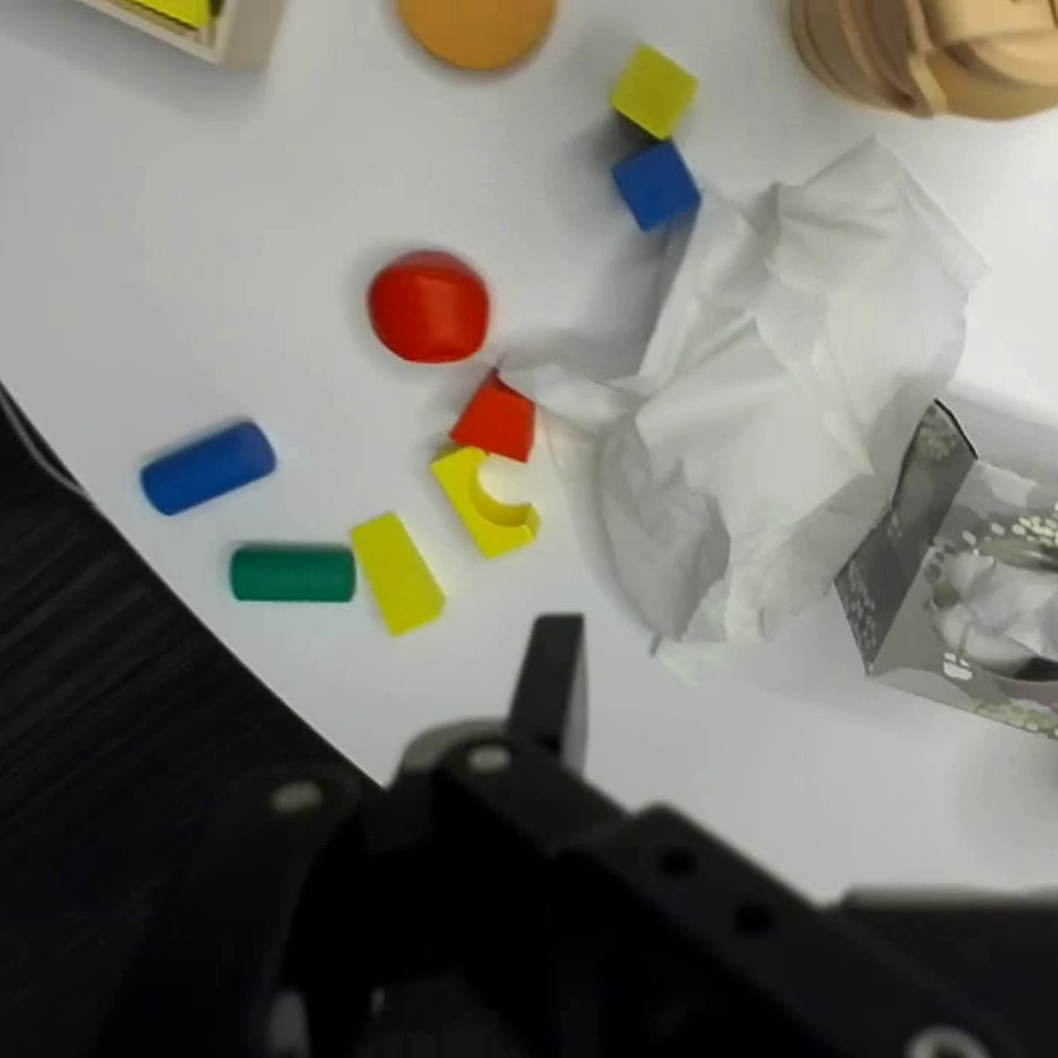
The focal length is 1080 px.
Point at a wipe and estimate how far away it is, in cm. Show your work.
Location: (751, 431)
Opposite edges: (604, 530), (956, 234)
Size in the image = √((956 - 604)² + (530 - 234)²) = 460 px
True size ≈ 23.9 cm
Depth = focal length · true size / size in the image = 1080 · 23.9 / 460 = 56.1 cm
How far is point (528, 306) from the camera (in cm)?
54.6
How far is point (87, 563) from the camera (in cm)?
144.3
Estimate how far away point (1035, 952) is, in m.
0.090
